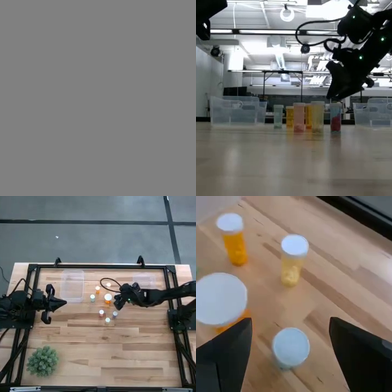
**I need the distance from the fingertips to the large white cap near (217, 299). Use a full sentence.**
The large white cap near (217, 299) is located 2.4 inches from the end effector's fingertips.

